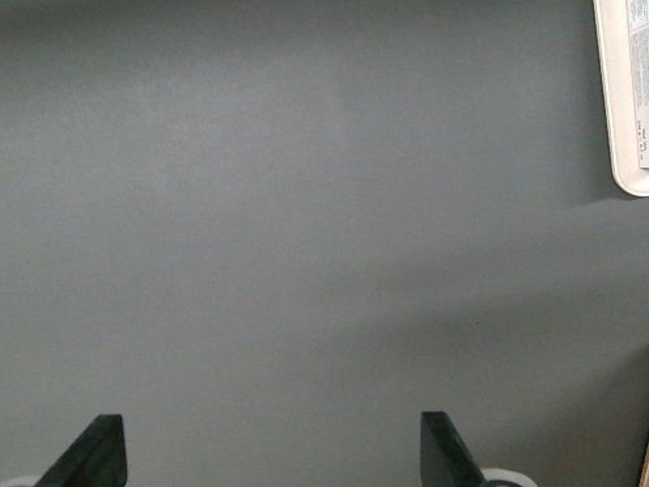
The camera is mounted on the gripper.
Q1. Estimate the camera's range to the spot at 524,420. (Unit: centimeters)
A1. It's about 59.1cm away.

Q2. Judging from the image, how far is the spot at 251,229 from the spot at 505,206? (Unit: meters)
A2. They're about 0.276m apart.

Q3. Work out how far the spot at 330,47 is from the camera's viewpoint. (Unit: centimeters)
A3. Maybe 53.1cm.

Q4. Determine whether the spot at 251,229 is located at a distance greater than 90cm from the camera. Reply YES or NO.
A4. NO

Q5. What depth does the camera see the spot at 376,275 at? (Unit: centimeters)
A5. Somewhere near 56.6cm.

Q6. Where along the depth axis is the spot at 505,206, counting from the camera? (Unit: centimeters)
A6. Somewhere near 55.3cm.

